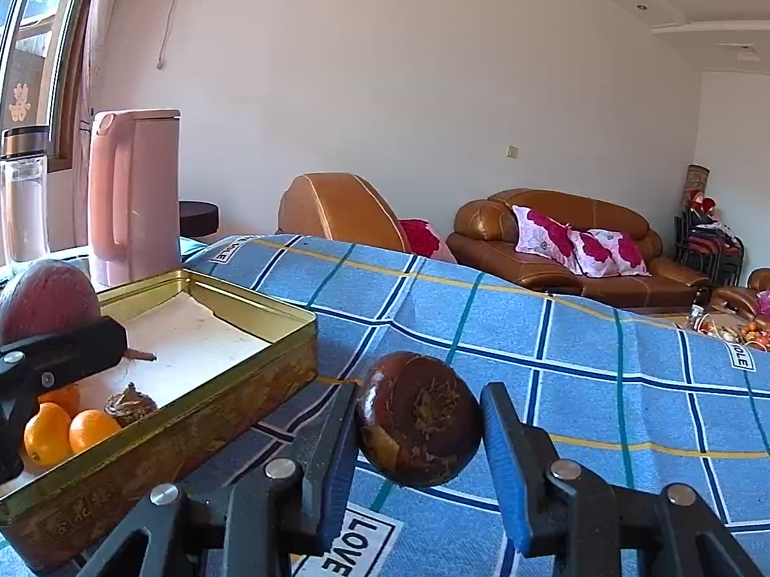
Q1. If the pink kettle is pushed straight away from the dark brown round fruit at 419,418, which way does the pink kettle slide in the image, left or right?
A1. left

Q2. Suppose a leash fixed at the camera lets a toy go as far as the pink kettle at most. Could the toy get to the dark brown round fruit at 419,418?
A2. yes

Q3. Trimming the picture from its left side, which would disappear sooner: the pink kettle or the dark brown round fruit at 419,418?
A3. the pink kettle

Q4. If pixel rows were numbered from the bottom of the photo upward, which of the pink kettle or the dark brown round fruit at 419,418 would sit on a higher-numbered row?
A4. the pink kettle

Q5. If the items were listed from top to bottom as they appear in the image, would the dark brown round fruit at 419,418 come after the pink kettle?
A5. yes

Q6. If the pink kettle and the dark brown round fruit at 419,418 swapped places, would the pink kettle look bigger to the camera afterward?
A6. yes

